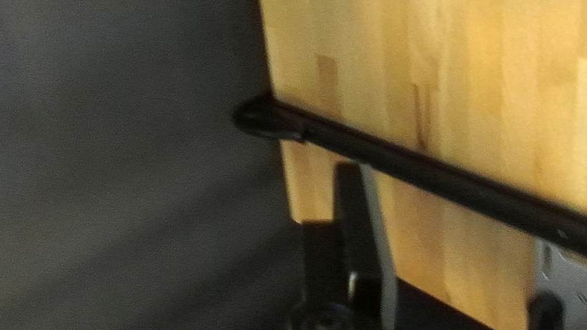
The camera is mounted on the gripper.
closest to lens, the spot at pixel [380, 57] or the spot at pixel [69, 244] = spot at pixel [380, 57]
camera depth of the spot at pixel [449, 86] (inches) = 21.9
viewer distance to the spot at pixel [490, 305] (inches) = 25.0
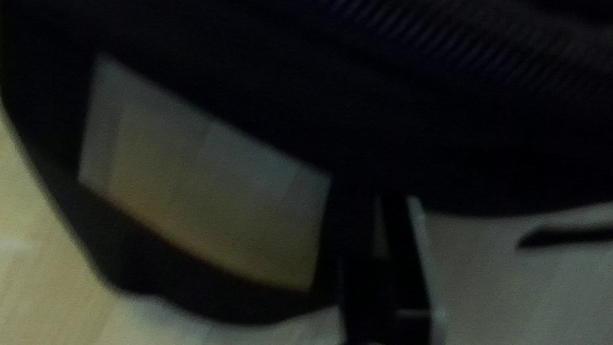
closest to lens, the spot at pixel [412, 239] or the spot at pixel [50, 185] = spot at pixel [412, 239]
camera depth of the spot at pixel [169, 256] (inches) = 8.4
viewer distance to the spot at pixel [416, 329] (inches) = 4.2
